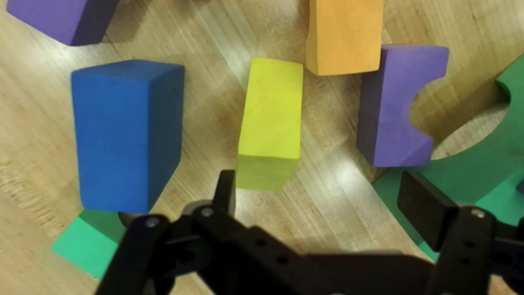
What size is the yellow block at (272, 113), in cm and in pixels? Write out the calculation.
Actual size ≈ 9.6 cm
Edge pixels: (265, 190), (278, 60)
Size in pixels = √((278 - 265)² + (190 - 60)²) = 131 px
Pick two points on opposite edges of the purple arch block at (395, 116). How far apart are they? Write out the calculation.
Actual size ≈ 7.7 cm
Edge pixels: (387, 167), (409, 44)
Size in pixels = √((409 - 387)² + (167 - 44)²) = 125 px
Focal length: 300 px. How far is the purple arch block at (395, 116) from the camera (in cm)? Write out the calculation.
Depth = focal length · actual size / size in pixels = 300 · 7.7 / 125 = 18.5 cm
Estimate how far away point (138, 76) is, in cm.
15.0
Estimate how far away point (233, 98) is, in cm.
22.3
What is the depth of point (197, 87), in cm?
22.0
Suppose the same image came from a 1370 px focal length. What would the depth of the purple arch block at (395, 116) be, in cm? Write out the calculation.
Depth = focal length · actual size / size in pixels = 1370 · 7.7 / 125 = 84.4 cm
